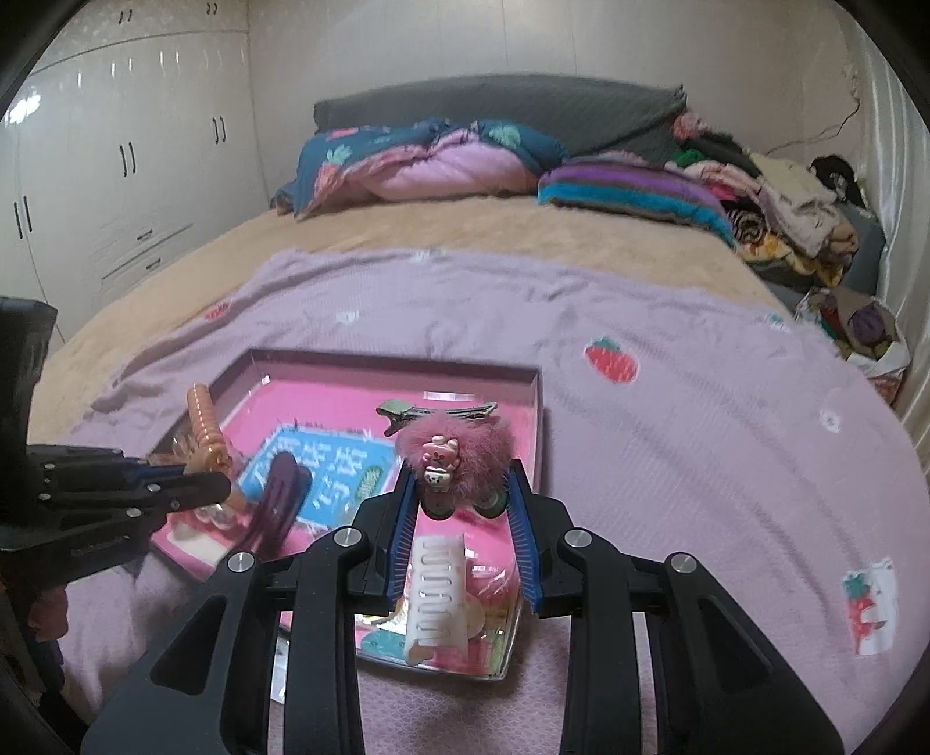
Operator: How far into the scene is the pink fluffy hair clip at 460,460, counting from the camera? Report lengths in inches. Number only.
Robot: 4.2
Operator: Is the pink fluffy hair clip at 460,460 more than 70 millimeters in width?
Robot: No.
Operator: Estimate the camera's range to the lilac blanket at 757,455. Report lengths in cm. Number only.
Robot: 21.7
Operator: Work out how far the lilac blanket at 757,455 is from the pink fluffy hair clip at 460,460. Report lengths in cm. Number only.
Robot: 27.2
